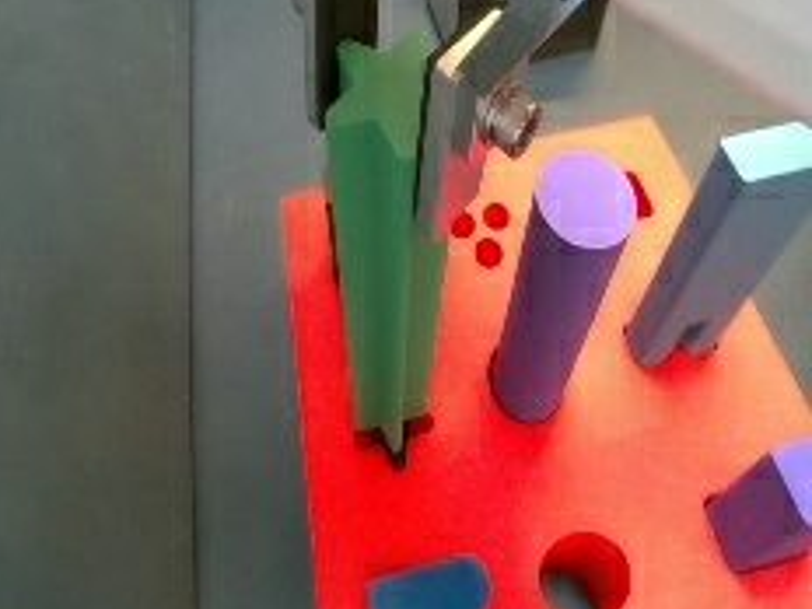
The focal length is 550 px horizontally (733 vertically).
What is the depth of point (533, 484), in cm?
24.1
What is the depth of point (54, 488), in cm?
24.1
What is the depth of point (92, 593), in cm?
23.6
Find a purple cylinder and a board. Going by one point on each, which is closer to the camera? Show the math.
Purple cylinder: at (551, 288), depth: about 19.1 cm
Board: at (635, 498), depth: about 23.5 cm
Compare the depths: 19.1 < 23.5
Closer to the camera: purple cylinder
